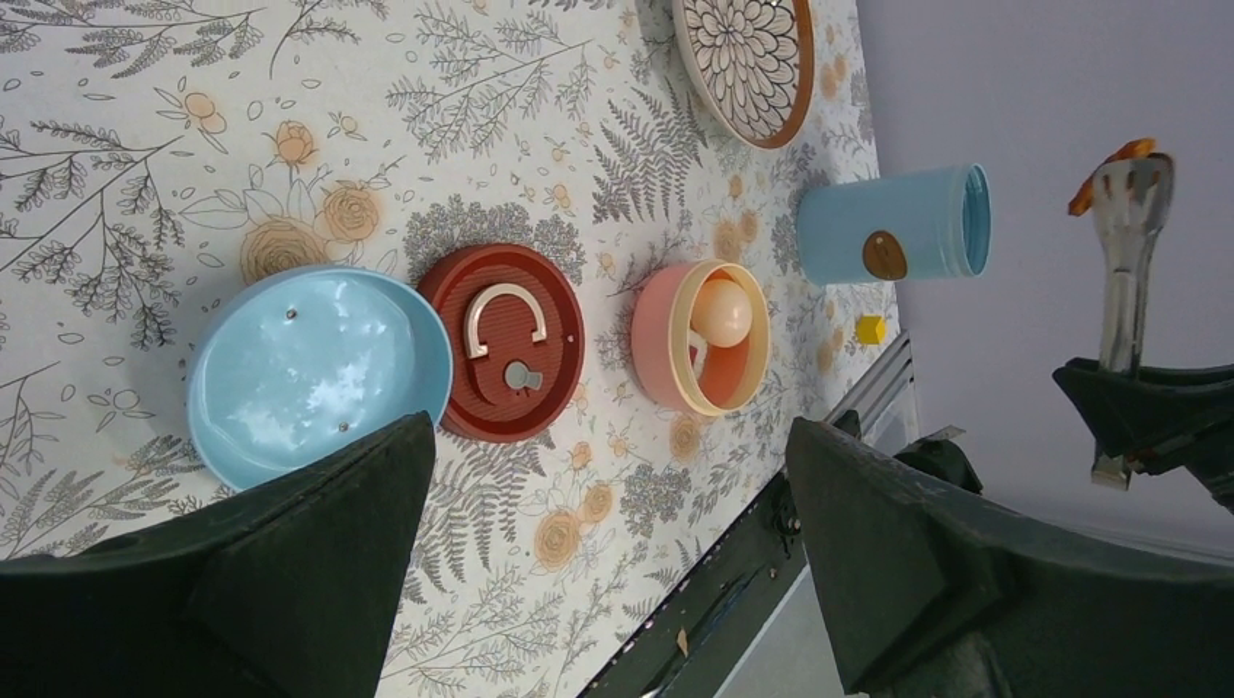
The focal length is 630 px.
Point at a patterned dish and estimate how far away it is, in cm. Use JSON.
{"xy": [742, 37], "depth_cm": 54.5}
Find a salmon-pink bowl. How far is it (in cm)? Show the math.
Position in the image: (661, 348)
Opposite edges: (699, 262), (699, 413)
Apparent size = 413 - 262 = 151 px
Physical size ~ 10.8 cm
Distance from the camera = focal length * physical size / apparent size = 630 * 10.8 / 151 = 45.1 cm
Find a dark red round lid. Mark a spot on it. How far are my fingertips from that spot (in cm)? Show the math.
Where the fingertips would meet: pixel (610, 434), depth ~ 14.9 cm
Dark red round lid: pixel (499, 291), depth ~ 35.6 cm
Forward = object depth - fingertip depth = 35.6 - 14.9 = 20.7 cm
Right of the fingertips ~ -6.6 cm
Down from the fingertips ~ -5.5 cm
Distance = sqrt(forward**2 + right**2 + down**2) = sqrt(20.7**2 + (-6.6)**2 + (-5.5)**2) = 22.4 cm
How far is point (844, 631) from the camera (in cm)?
11.3
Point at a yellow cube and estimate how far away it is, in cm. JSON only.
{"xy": [872, 326], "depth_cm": 75.6}
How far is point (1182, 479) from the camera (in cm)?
75.5
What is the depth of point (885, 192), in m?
0.584
